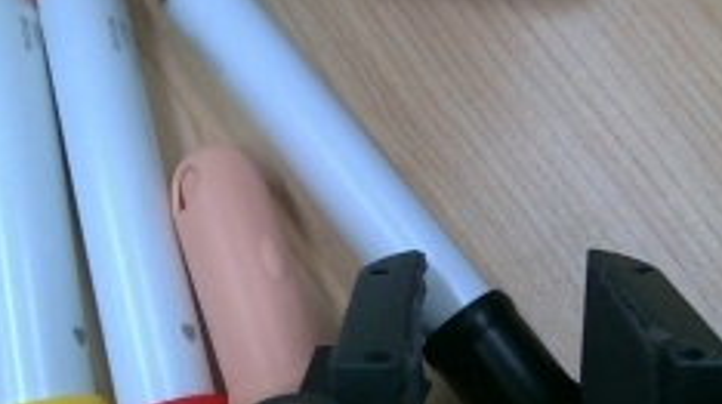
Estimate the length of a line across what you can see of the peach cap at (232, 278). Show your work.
Actual size ≈ 1.7 cm
Edges: (196, 289), (296, 259)
Apparent size = √((296 - 196)² + (289 - 259)²) = 104 px
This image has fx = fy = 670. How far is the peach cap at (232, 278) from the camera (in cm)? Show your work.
Distance = focal length · actual size / apparent size = 670 · 1.7 / 104 = 11.0 cm
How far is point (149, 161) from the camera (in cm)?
11.6
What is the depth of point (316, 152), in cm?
11.8
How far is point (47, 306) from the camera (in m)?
0.106
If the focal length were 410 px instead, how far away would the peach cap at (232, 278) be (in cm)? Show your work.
Distance = focal length · actual size / apparent size = 410 · 1.7 / 104 = 6.7 cm
